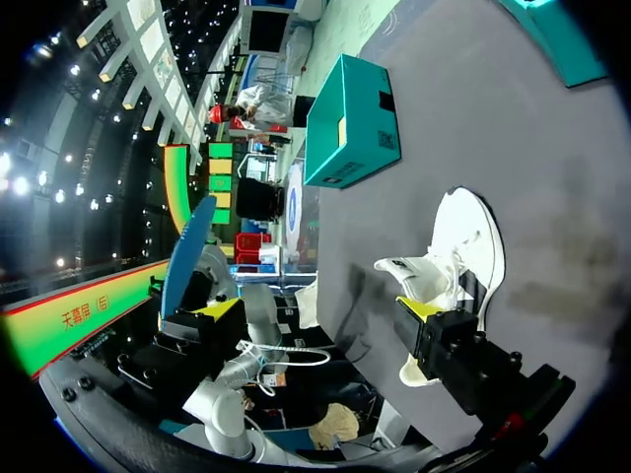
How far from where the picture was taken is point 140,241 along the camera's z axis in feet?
16.022

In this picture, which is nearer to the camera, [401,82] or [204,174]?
[401,82]

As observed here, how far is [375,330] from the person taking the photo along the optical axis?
0.501 m

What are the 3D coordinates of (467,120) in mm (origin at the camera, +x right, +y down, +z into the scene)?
(243, -174, 247)

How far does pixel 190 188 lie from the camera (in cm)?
644.9

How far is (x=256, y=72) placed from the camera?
19.132 ft

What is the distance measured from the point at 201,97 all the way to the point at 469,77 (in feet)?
29.685

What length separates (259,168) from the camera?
22.551 ft

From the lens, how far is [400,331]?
0.096 metres

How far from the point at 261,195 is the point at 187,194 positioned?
9.282 ft

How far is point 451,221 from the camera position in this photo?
24.3cm

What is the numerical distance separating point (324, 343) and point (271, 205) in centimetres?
528.7

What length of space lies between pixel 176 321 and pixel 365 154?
44.4 cm

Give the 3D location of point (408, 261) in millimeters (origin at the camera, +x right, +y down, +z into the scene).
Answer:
(98, 39, 215)

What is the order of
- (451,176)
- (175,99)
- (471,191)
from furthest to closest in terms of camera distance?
(175,99) > (451,176) > (471,191)

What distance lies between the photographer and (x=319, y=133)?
2.465 feet

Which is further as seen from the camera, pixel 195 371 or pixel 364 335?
pixel 364 335

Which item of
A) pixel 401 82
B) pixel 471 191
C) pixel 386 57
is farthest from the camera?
pixel 386 57

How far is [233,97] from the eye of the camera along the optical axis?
662.3cm

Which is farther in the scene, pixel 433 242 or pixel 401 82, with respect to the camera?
pixel 401 82

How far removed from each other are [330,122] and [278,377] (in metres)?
1.447

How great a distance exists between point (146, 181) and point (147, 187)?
0.202 meters

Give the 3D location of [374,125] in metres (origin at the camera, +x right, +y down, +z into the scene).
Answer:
(0.119, -0.223, 0.413)
